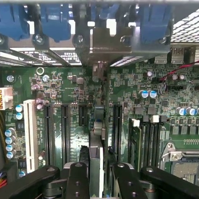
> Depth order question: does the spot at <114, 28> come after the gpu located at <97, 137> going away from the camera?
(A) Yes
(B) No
(B)
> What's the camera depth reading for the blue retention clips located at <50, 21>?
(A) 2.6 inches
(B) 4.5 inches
(A)
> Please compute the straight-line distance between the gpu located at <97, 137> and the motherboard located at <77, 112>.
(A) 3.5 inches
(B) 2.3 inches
(B)
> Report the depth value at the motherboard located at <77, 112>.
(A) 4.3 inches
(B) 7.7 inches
(B)
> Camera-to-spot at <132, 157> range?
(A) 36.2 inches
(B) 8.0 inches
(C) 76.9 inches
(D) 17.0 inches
(B)
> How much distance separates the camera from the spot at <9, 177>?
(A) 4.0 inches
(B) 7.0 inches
(B)
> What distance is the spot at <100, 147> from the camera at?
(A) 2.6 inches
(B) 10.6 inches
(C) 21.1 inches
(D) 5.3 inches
(D)
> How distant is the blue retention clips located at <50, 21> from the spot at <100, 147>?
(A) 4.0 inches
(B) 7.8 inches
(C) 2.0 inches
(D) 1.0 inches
(A)
